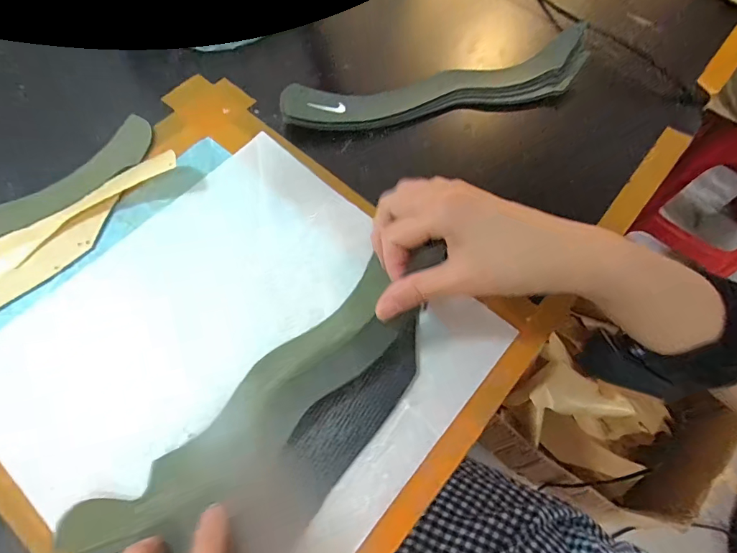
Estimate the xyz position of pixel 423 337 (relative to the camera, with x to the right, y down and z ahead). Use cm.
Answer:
(3.7, 4.1, 29.0)

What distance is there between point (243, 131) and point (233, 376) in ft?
0.682

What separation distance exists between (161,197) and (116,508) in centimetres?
21.4

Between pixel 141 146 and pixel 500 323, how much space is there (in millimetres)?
318

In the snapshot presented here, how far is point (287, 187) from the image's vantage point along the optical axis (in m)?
0.338

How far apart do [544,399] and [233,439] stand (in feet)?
2.016

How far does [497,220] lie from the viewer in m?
0.240

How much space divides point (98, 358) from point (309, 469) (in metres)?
0.159

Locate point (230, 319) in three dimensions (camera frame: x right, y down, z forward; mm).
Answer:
(-97, 30, 298)

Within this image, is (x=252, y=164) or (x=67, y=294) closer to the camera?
(x=67, y=294)

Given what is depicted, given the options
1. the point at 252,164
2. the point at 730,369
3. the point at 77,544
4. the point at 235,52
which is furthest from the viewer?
the point at 235,52

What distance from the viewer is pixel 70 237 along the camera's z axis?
12.17 inches

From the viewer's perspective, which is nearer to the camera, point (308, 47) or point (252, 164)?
point (252, 164)

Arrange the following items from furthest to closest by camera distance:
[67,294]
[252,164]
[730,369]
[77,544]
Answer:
[252,164] > [67,294] > [730,369] > [77,544]

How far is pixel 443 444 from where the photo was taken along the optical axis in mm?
264

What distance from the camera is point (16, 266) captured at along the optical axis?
29.7cm

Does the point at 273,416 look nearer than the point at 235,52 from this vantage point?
Yes

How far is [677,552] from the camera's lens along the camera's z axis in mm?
933

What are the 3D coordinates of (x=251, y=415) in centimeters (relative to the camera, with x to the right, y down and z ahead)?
(-7.2, 8.6, 26.2)

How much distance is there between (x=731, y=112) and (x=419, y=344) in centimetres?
106.8

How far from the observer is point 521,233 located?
0.787ft

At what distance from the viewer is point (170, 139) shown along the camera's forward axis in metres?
0.357

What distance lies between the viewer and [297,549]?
0.231m
